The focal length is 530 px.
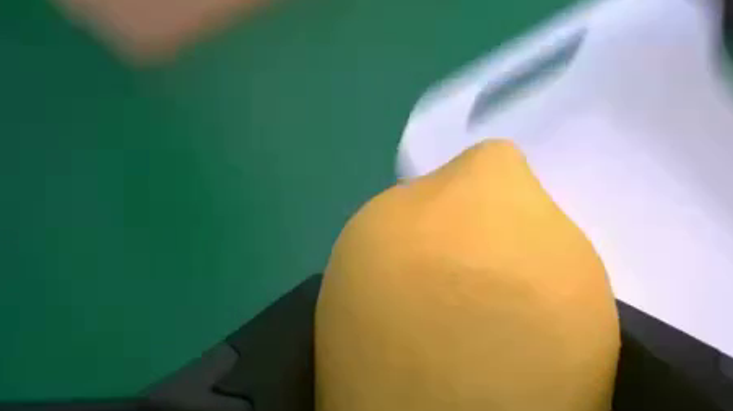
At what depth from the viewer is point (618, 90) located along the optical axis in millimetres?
228

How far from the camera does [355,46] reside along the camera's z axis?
0.30 m

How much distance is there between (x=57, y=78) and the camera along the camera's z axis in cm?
31.5

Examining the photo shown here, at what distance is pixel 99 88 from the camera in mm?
309

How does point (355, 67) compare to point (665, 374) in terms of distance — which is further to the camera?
point (355, 67)

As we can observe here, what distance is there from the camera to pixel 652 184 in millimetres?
233

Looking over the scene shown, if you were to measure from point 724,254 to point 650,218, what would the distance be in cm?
3.3

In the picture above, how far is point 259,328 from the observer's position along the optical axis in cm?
8.0

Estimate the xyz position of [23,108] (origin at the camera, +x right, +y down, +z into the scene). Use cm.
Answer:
(-19.1, -5.5, 31.0)

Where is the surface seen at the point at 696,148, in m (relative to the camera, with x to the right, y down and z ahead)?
(0.144, -0.025, 0.214)

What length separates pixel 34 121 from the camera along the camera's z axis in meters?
0.30

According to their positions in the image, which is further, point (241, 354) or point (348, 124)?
point (348, 124)

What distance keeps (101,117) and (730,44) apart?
35.0 centimetres

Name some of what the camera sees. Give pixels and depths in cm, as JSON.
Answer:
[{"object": "lemon", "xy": [467, 341], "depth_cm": 6.8}]

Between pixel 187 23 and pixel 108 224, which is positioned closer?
pixel 108 224

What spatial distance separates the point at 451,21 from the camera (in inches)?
11.81

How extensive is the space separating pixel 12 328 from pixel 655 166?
1.026ft

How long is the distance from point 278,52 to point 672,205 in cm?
22.3
